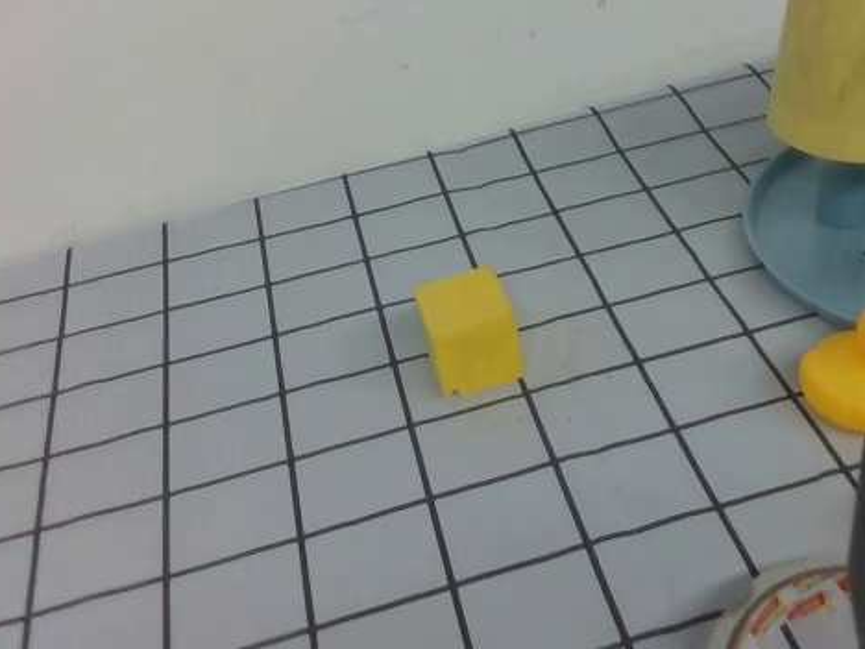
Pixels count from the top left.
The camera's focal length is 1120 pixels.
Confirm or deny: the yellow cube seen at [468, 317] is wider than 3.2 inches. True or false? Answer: False.
